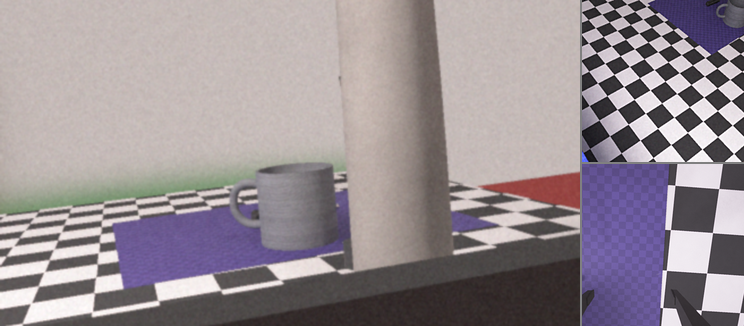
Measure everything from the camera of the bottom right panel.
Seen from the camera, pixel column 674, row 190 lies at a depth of 183 mm.
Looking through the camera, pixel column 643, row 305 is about 200 mm away.
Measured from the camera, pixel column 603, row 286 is 188 mm away.
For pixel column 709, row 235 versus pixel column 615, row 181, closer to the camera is pixel column 615, row 181.
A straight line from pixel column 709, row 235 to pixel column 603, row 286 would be 154 mm long.
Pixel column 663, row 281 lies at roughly 199 mm from the camera.
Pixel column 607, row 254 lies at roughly 183 mm from the camera.
